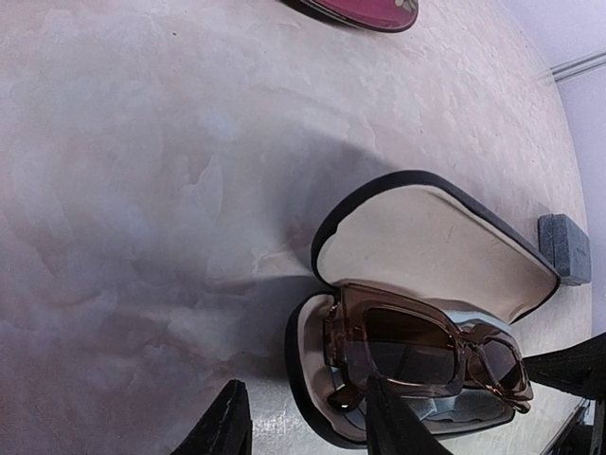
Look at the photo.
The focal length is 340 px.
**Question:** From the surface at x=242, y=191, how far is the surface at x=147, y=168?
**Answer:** 3.7 centimeters.

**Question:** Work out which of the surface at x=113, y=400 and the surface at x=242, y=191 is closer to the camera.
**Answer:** The surface at x=113, y=400.

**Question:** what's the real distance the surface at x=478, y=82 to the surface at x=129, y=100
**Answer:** 29.6 centimeters.

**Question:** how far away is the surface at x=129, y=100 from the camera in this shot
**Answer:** 10.4 centimeters.

